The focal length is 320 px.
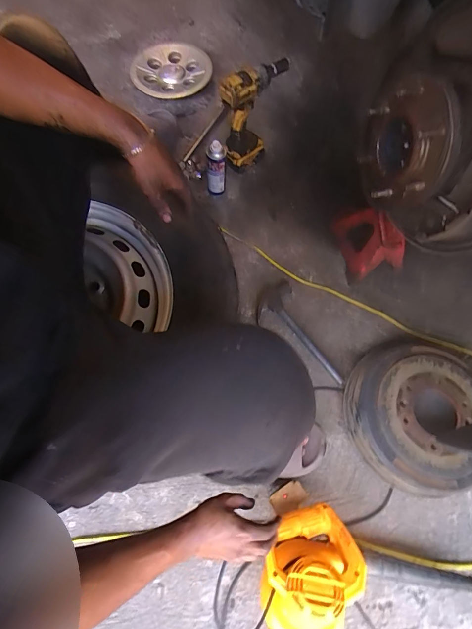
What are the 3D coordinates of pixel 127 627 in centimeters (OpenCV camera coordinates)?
(-20.6, 59.4, 61.1)

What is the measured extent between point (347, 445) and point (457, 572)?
285 mm

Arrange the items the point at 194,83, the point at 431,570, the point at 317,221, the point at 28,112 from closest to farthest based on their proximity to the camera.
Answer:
the point at 28,112 < the point at 431,570 < the point at 317,221 < the point at 194,83

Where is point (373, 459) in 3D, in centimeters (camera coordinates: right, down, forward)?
(28.9, 30.4, 67.7)

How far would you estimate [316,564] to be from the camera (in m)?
0.520

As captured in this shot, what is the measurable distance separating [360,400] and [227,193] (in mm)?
655

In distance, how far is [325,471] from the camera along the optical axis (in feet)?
2.347

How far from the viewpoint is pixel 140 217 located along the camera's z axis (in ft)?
2.121

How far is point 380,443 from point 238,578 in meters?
0.395

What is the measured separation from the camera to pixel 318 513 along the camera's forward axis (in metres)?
0.607

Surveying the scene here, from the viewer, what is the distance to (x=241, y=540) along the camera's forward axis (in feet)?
1.583

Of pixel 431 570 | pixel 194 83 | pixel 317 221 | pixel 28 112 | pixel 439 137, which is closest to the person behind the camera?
pixel 28 112

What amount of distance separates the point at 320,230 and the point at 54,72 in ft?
2.128

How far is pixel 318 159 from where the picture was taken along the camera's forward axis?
0.926 m

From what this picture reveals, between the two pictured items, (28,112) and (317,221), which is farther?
(317,221)

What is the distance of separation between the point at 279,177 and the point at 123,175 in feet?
1.531

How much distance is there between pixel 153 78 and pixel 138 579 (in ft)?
4.103

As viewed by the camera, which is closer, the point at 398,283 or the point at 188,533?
the point at 188,533

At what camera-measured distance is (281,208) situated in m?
0.900

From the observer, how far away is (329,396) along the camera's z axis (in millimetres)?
769

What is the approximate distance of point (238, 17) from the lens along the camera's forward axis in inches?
48.08

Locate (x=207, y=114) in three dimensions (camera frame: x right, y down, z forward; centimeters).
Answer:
(-9.3, -64.4, 103.9)

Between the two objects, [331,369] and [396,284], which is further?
[396,284]
